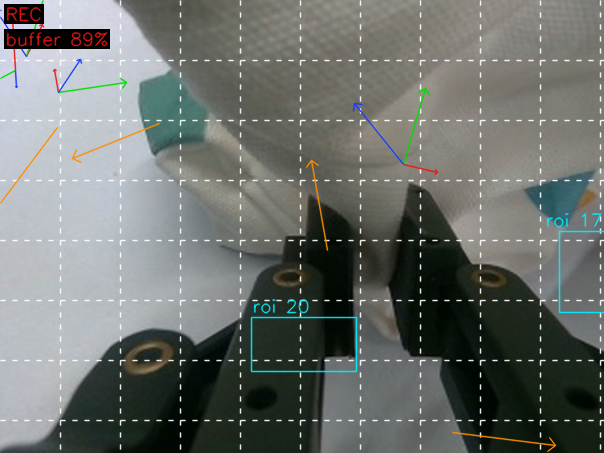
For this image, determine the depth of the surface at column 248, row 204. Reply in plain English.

The z-distance from the camera to the surface at column 248, row 204 is 13.4 cm.

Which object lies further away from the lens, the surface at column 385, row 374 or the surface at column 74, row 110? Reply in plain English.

Out of the surface at column 385, row 374 and the surface at column 74, row 110, the one further from the camera is the surface at column 74, row 110.

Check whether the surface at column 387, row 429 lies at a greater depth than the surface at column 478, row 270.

yep

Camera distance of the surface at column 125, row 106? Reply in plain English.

The camera is separated from the surface at column 125, row 106 by 20.2 cm.

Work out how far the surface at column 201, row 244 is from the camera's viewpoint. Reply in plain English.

The depth of the surface at column 201, row 244 is 16.1 cm.

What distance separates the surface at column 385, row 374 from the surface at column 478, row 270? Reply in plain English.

A string stretched from the surface at column 385, row 374 to the surface at column 478, row 270 would measure 7.4 cm.

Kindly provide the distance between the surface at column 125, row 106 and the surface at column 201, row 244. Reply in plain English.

Measured point to point, the surface at column 125, row 106 and the surface at column 201, row 244 are 8.9 cm apart.

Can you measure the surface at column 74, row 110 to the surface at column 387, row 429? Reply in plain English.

The 3D distance between the surface at column 74, row 110 and the surface at column 387, row 429 comes to 19.4 cm.

